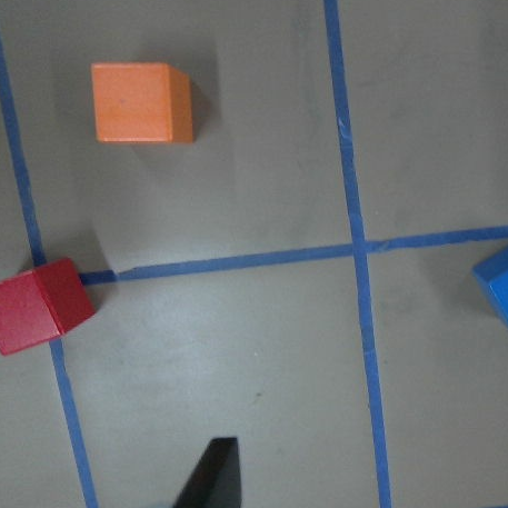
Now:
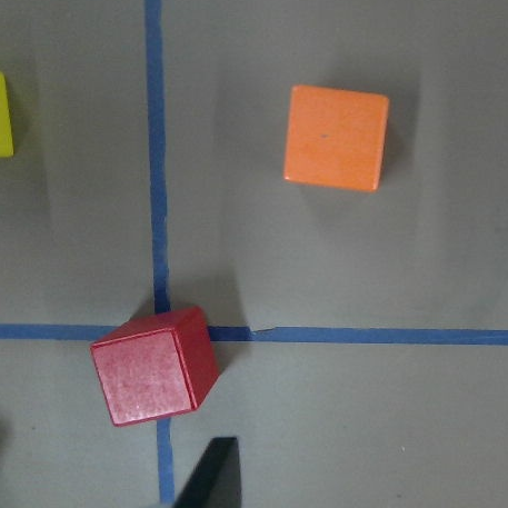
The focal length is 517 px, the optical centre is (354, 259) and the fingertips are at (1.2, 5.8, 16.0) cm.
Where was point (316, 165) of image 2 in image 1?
[121, 126]
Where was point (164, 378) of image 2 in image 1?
[36, 313]
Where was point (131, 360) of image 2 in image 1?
[8, 301]
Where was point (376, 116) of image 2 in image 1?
[159, 79]
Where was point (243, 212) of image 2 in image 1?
[92, 175]
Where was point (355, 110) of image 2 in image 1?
[142, 77]
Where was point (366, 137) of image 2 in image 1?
[155, 98]
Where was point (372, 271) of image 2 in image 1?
[205, 211]
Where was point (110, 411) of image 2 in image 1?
out of view
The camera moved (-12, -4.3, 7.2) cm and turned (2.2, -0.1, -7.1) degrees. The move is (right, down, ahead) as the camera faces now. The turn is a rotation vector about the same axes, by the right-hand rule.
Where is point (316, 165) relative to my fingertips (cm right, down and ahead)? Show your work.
Same point in image 1: (121, 126)
Lens distortion: small
With the camera's turn undone = (121, 126) rotated by (-2.2, 0.1, 7.1) degrees = (141, 120)
Shift in x = 141 - 316 = -175 px
Pixels from centre = 141 - 354 = -213 px
Depth = (focal length × move right - pixels from centre × move ahead) / shift = (517 × (-12) - (-213) × 7.2) / (-175) = (-6204 - (-1533.6)) / (-175) = -4670.4 / (-175) = 26.7 cm
Right of the camera = (x - centre x) × depth / focal length = (316 - 354) × 26.7 / 517 = -2.0 cm
Down from the camera = (y - centre y) × depth / focal length = (165 - 259) × 26.7 / 517 = -4.9 cm
Offset = (right, down, depth) - fingertips = (-2.0, -4.9, 26.7) - (1.2, 5.8, 16.0) = (-3.2, -10.7, 10.7) cm
Between the fingers? no
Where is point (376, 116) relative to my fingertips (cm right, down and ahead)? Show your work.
Same point in image 1: (159, 79)
Lens distortion: small
With the camera's turn undone = (159, 79) rotated by (-2.2, 0.1, 7.1) degrees = (185, 79)
Shift in x = 185 - 376 = -191 px
Pixels from centre = 185 - 354 = -169 px
Depth = (focal length × move right - pixels from centre × move ahead) / shift = (517 × (-12) - (-169) × 7.2) / (-191) = (-6204 - (-1216.8)) / (-191) = -4987.2 / (-191) = 26.1 cm
Right of the camera = (x - centre x) × depth / focal length = (376 - 354) × 26.1 / 517 = 1.1 cm
Down from the camera = (y - centre y) × depth / focal length = (116 - 259) × 26.1 / 517 = -7.2 cm
Offset = (right, down, depth) - fingertips = (1.1, -7.2, 26.1) - (1.2, 5.8, 16.0) = (-0.1, -13.0, 10.1) cm
Between the fingers? no
